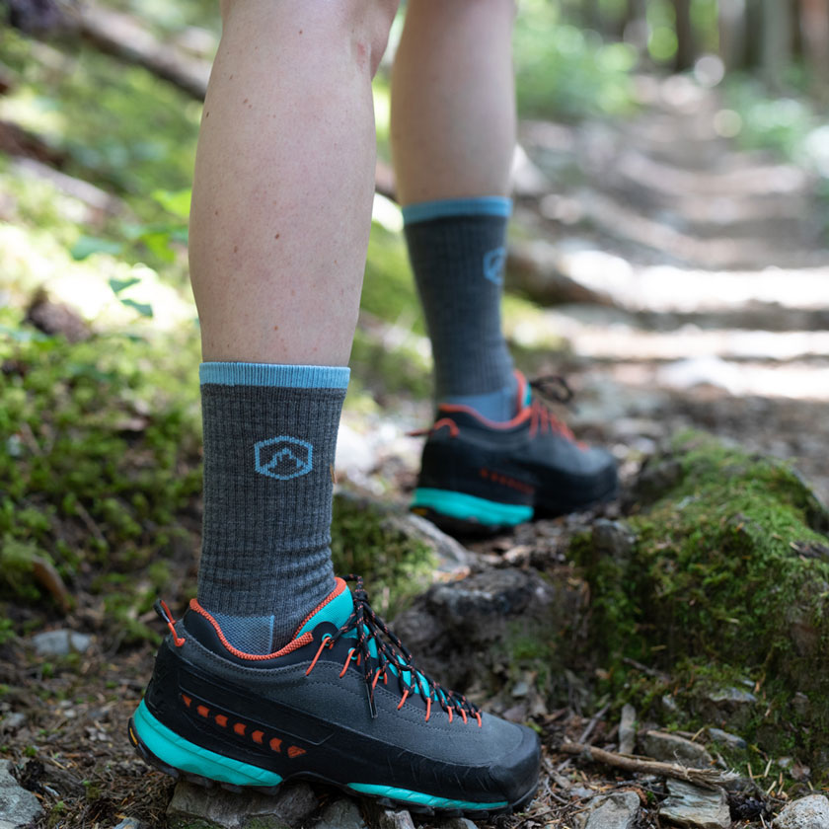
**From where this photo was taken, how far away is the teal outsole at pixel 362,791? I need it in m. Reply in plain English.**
The range from the camera to the teal outsole at pixel 362,791 is 0.831 m.

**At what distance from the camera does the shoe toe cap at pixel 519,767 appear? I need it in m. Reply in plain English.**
The shoe toe cap at pixel 519,767 has a depth from the camera of 0.859 m.

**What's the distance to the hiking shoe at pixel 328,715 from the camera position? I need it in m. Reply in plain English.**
The distance from the camera to the hiking shoe at pixel 328,715 is 0.829 m.

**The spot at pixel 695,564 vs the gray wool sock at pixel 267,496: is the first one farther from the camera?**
Yep.

